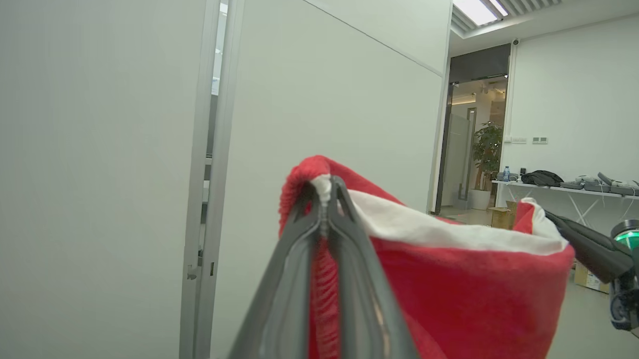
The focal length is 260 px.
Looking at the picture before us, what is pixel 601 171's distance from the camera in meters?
2.506

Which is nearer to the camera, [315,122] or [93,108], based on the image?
[93,108]

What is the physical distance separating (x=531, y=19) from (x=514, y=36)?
1.168 ft

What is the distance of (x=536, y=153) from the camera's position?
9.770 feet

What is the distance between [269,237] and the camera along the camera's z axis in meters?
0.735

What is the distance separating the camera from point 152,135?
53.6 centimetres

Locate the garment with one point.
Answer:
(463, 293)

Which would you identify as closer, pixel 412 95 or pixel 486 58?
pixel 412 95

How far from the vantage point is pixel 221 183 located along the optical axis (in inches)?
25.11

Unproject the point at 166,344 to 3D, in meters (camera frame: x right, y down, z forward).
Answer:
(-0.368, 0.398, 0.601)

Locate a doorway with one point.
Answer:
(475,141)

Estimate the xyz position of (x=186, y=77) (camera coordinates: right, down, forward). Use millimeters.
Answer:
(-300, -233, 559)

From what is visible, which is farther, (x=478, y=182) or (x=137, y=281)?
(x=478, y=182)

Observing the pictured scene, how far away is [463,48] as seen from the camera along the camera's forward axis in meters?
3.293

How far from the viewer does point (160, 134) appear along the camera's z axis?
0.544 metres

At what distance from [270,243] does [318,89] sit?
48.5 cm

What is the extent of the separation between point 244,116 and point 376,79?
1.708ft

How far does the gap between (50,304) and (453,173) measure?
4.433 meters

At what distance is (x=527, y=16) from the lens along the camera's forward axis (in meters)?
2.560
